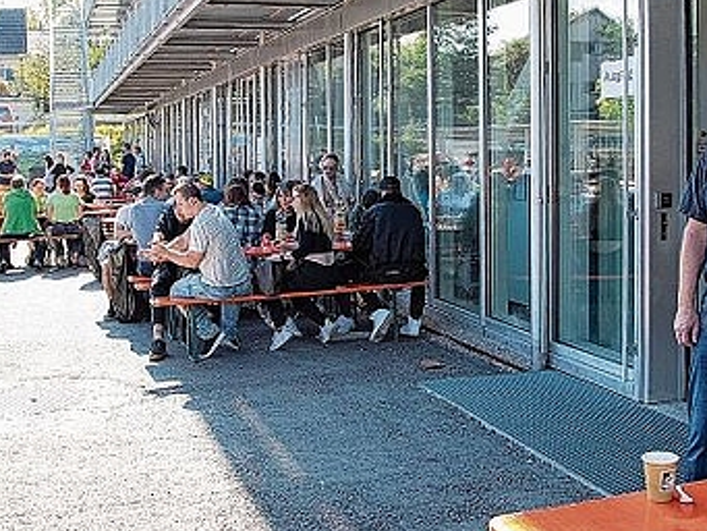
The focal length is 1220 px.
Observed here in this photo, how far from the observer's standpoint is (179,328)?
10415 mm

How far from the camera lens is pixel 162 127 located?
33.3m

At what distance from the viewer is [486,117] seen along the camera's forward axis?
372 inches

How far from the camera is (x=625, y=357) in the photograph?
743 cm

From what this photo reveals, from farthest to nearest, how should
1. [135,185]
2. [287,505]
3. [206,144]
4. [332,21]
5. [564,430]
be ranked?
[206,144]
[135,185]
[332,21]
[564,430]
[287,505]

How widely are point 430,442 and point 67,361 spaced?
4060 millimetres

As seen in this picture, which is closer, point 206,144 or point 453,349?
point 453,349

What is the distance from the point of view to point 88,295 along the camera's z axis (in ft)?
46.8

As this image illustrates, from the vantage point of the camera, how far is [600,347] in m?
7.86

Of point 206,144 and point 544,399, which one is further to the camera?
point 206,144

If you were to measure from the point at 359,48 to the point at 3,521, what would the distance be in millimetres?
8002

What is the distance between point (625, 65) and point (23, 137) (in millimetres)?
33342

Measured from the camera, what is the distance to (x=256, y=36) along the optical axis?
16317 millimetres

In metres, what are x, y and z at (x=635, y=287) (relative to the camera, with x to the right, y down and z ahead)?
(1.67, 0.13, 7.24)

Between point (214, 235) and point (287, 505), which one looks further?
point (214, 235)

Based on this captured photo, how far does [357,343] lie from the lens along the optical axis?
32.9 feet

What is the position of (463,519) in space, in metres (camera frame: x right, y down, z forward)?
(0.47, 1.09, 5.34)

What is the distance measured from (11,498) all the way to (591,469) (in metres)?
2.77

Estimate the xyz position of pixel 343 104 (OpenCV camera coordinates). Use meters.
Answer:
(-0.11, -1.76, 13.32)

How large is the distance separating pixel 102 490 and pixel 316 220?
14.5 feet

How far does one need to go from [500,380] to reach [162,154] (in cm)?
2689

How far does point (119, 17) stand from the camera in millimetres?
27451

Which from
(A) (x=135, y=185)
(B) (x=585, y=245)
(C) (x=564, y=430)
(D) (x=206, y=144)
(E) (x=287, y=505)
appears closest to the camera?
(E) (x=287, y=505)
